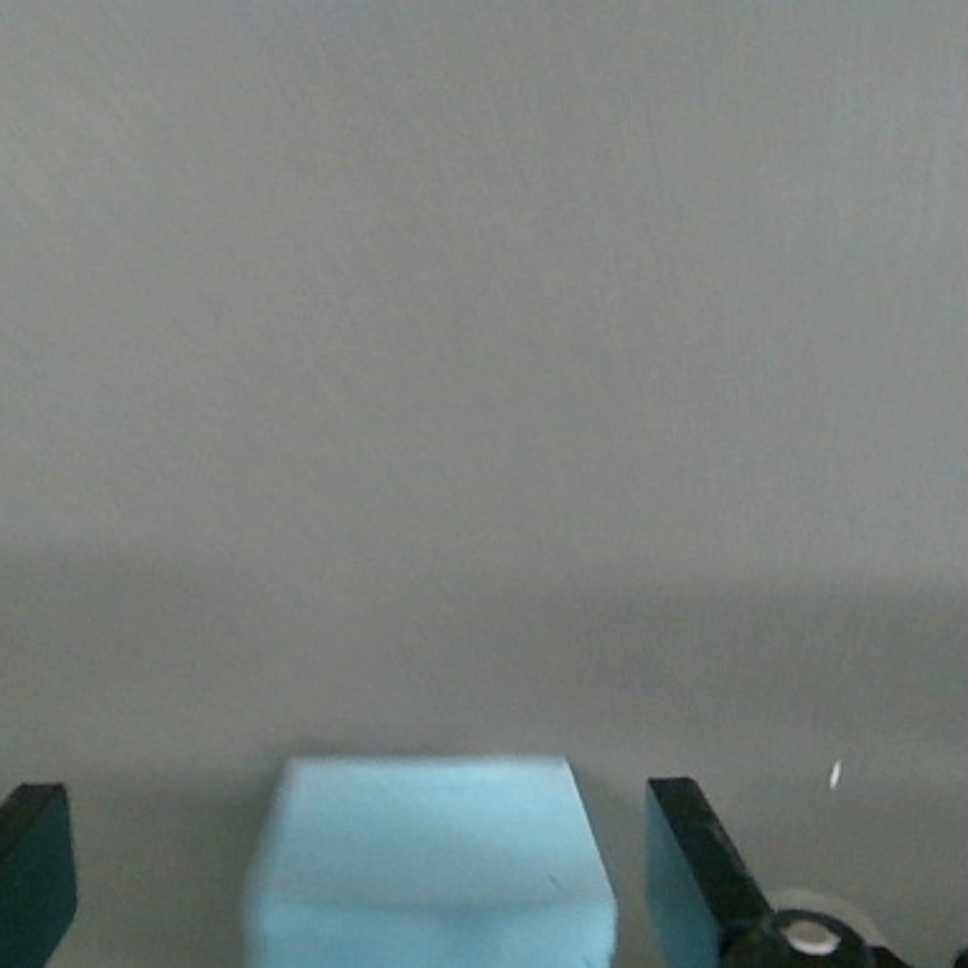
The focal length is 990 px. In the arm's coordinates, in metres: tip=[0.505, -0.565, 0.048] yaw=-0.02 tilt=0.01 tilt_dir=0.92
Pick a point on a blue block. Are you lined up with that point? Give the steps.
Blue block: pixel (433, 908)
Where the gripper would land: (377, 730)
Gap right in the image: about 0.012 m
Gap up in the image: about -0.012 m
Image right, in the arm's axes = (cos(yaw), sin(yaw)) = (cos(-0.02), sin(-0.02)) = (1.000, -0.020)
Image up, in the arm's axes = (-sin(yaw), cos(yaw)) = (0.020, 1.000)
Move = gap right * image right + gap up * image up = 0.012 * (1.000, -0.020) + (-0.012) * (0.020, 1.000) = (0.012, -0.012) m
Target = tip + move = (0.505, -0.565) + (0.012, -0.012) = (0.517, -0.577) m
Distance to move = sqrt(0.012^2 + (-0.012)^2) = 0.017 m
Lined up (within 0.02 m)? 0.017 < 0.02, so yes
